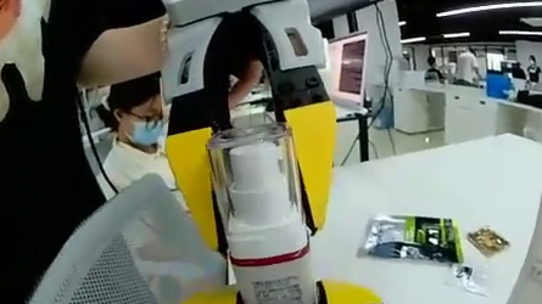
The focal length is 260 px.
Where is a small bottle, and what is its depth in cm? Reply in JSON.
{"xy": [256, 183], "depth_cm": 7.6}
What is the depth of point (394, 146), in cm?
306.3
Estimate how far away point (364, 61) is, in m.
0.669
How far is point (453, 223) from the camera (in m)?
0.367
